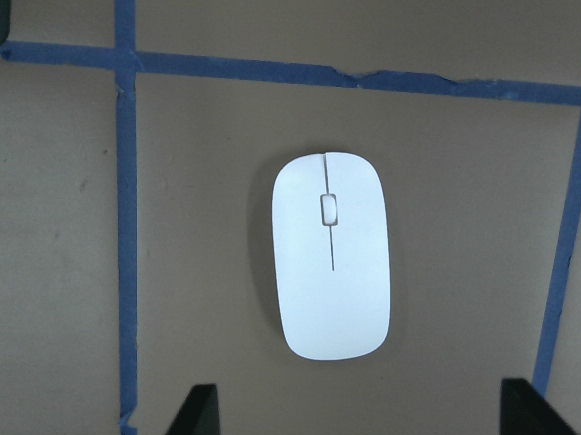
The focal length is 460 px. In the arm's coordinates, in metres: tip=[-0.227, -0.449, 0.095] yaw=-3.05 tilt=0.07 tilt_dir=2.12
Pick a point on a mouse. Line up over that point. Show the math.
Mouse: pixel (327, 203)
Going straight down, the gripper lands at: (341, 313)
Offset right in the picture: about -0.007 m
Offset up in the picture: about 0.058 m
Picture right, in the arm's axes = (cos(yaw), sin(yaw)) = (cos(-3.05), sin(-3.05)) = (-0.996, -0.091)
Picture up, in the arm's axes = (-sin(yaw), cos(yaw)) = (0.091, -0.996)
Move = offset right * picture right + offset up * picture up = -0.007 * (-0.996, -0.091) + 0.058 * (0.091, -0.996) = (0.012, -0.057) m
Goal = tip + move = (-0.227, -0.449) + (0.012, -0.057) = (-0.215, -0.506) m
Length of the move = sqrt(0.012^2 + (-0.057)^2) = 0.058 m
Lined up already (within 0.02 m)? 0.058 >= 0.02, so no
